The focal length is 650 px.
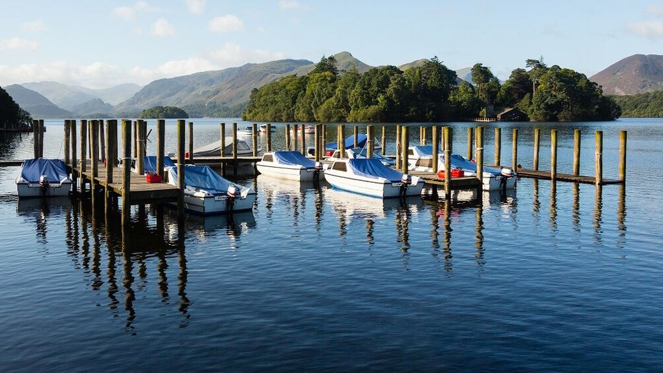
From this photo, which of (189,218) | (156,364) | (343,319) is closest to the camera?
(156,364)

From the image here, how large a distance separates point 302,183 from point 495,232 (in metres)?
20.9

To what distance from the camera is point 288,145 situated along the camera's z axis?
61000 millimetres

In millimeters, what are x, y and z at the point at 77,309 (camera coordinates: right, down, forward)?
(-7210, 3488, 18500)

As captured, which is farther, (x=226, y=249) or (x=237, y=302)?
(x=226, y=249)

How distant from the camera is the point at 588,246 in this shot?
85.9 feet

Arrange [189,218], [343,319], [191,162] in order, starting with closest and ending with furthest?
[343,319] < [189,218] < [191,162]

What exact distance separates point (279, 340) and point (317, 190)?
1129 inches

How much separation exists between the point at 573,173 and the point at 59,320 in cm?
4305

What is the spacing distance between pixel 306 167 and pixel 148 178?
17381 millimetres

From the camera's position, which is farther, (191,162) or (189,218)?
(191,162)

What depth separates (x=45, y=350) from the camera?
51.0 ft

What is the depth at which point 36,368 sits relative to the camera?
14609 millimetres

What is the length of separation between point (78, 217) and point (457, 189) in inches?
916

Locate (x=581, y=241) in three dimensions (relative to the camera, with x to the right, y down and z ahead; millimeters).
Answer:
(10407, 2310, 27125)

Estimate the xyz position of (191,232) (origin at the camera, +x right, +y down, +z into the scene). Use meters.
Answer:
(-6.29, 2.08, 29.36)

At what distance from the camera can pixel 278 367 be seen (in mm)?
14492

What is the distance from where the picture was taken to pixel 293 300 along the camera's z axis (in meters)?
19.1

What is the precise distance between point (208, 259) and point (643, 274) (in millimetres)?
15278

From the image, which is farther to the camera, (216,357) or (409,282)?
(409,282)

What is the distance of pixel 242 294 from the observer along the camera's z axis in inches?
775

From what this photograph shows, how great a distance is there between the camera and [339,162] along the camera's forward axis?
43719mm

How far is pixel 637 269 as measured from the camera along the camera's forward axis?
890 inches
